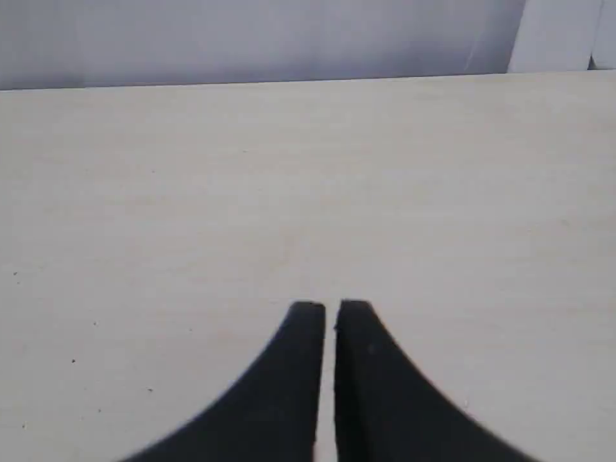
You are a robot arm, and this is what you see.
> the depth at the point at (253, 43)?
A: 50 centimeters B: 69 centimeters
B
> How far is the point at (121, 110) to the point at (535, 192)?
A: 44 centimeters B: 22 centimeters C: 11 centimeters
A
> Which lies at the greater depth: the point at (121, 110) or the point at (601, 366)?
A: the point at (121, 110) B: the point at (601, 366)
A
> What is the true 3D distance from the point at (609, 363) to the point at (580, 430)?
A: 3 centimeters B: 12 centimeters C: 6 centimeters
C
